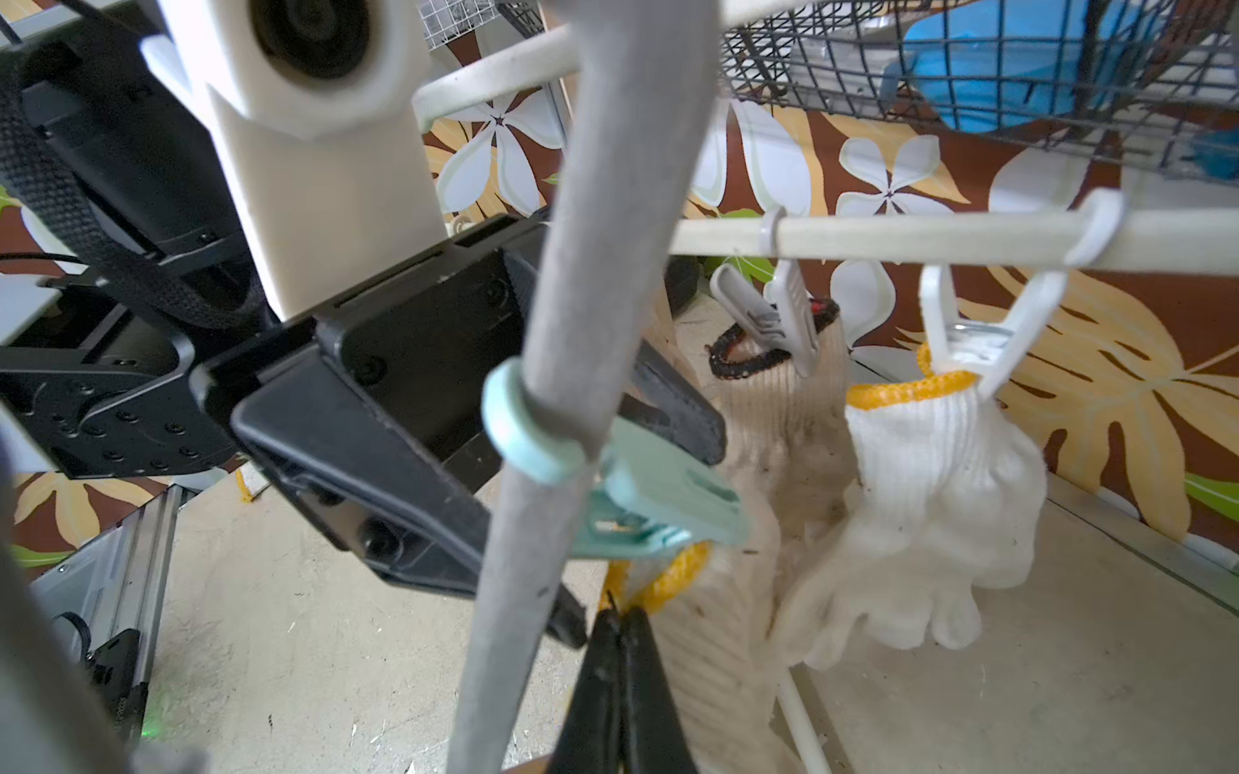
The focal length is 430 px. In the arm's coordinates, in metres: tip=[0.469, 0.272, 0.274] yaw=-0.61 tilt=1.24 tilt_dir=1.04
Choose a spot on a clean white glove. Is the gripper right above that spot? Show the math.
Clean white glove: at (939, 482)
Spot straight below the gripper: (619, 633)
Offset right in the image ≈ 0.100 m
Offset up in the image ≈ 0.051 m
Image right, in the arm's axes = (cos(yaw), sin(yaw)) = (cos(-0.61), sin(-0.61)) = (0.820, -0.573)
Image up, in the arm's axes = (-sin(yaw), cos(yaw)) = (0.573, 0.820)
Move = offset right × image right + offset up × image up = 0.100 × (0.820, -0.573) + 0.051 × (0.573, 0.820) = (0.111, -0.015) m
Goal = tip + move = (0.469, 0.272) + (0.111, -0.015) = (0.580, 0.257) m
Distance to move = √(0.111² + (-0.015)²) = 0.112 m
Lined up (within 0.02 m)? 0.112 ≥ 0.02, so no
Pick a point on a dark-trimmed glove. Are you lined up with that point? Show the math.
Dark-trimmed glove: at (784, 388)
Spot straight below the gripper: (619, 633)
Offset right in the image ≈ 0.058 m
Offset up in the image ≈ 0.089 m
Image right, in the arm's axes = (cos(yaw), sin(yaw)) = (cos(-0.61), sin(-0.61)) = (0.820, -0.573)
Image up, in the arm's axes = (-sin(yaw), cos(yaw)) = (0.573, 0.820)
Move = offset right × image right + offset up × image up = 0.058 × (0.820, -0.573) + 0.089 × (0.573, 0.820) = (0.099, 0.040) m
Goal = tip + move = (0.469, 0.272) + (0.099, 0.040) = (0.568, 0.312) m
Distance to move = √(0.099² + 0.040²) = 0.107 m
Lined up (within 0.02 m)? 0.107 ≥ 0.02, so no
